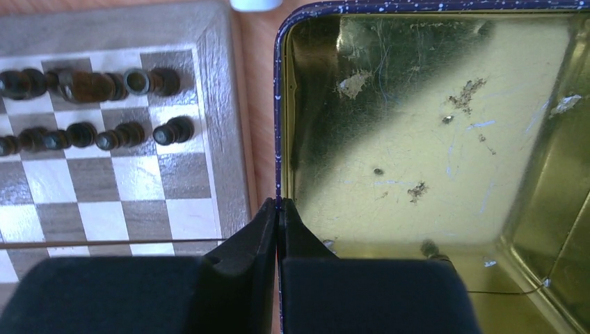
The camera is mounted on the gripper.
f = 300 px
How far is the spot at column 246, row 147 from me, looking through this camera in m? Return JSON.
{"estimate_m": 0.190}
the depth at the spot at column 529, row 245 in m? Return JSON.
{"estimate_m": 0.182}
Estimate how far from the lens the spot at column 522, row 253 is. Measure in m. Return JSON.
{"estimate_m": 0.186}
What depth does the camera see the spot at column 193, row 175 at in m? Return JSON.
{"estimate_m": 0.187}
Is the spot at column 478, row 161 less than 0.1 m out from the lens? Return JSON.
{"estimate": false}
How much distance separates the camera from the spot at column 346, row 200 in m? Return JSON.
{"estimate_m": 0.176}
